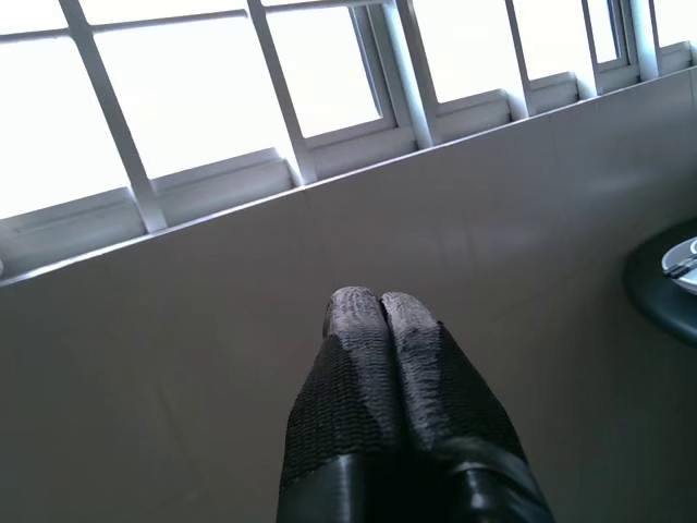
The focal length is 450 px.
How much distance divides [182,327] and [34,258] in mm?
146

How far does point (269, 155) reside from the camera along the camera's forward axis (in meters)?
0.48

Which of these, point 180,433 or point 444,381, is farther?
point 180,433

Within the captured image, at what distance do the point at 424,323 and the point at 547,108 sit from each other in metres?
0.74

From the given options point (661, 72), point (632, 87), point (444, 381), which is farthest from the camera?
point (661, 72)

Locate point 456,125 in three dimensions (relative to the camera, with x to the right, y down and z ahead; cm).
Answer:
(14.5, -18.7, 60.8)

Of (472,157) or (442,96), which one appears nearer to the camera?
(472,157)

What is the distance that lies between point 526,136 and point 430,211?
185 millimetres

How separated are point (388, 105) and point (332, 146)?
102mm

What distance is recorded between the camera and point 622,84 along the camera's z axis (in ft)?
2.61

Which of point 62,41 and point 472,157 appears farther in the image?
point 472,157

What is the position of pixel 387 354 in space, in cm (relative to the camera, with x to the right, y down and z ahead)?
(0.6, 1.4, 6.9)

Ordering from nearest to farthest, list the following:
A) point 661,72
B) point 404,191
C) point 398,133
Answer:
point 404,191 < point 398,133 < point 661,72

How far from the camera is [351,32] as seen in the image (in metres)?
0.53

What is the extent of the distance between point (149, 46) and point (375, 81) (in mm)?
256

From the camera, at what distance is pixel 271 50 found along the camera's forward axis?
17.54 inches

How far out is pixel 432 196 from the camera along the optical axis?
48.9cm

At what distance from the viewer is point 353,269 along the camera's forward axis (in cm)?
44.4

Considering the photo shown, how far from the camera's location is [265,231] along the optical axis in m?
0.40

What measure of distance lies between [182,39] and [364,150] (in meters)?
0.23

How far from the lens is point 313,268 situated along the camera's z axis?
0.42 metres

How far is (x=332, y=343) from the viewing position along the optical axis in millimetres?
72

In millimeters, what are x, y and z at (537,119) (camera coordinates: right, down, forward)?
(240, -184, 570)
